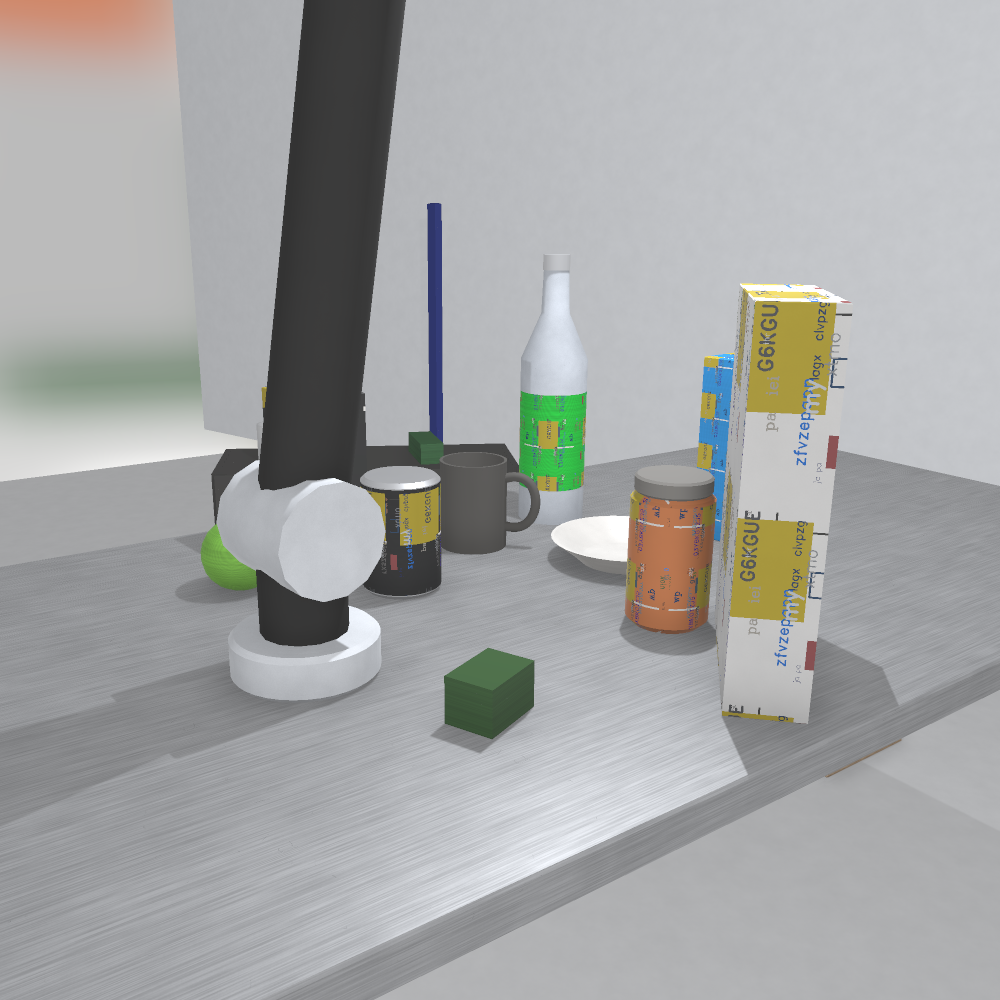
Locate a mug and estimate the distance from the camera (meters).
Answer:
(479, 502), 1.001 meters

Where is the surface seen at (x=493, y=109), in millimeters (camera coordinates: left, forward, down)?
(29, 4368, -1754)

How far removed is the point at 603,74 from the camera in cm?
401.0

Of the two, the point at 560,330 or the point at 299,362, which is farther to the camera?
the point at 560,330

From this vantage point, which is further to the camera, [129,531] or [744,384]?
[129,531]

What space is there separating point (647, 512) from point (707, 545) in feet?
0.193

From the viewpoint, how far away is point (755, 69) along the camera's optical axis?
363.5 cm

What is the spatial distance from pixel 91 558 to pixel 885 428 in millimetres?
3240

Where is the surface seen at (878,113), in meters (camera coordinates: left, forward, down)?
(-1.329, 3.412, -1.357)

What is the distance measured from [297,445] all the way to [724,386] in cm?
52.1

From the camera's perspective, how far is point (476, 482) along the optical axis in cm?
99.4

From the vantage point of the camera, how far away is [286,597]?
0.699 meters

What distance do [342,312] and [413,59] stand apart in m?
4.377

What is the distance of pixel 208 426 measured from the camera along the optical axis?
6147 millimetres

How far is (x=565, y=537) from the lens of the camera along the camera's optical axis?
1.021 m

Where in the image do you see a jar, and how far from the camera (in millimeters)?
(670,548), 797 millimeters

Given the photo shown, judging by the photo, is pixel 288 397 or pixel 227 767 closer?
pixel 227 767

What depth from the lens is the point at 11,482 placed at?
488.8cm

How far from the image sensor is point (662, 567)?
0.803 m
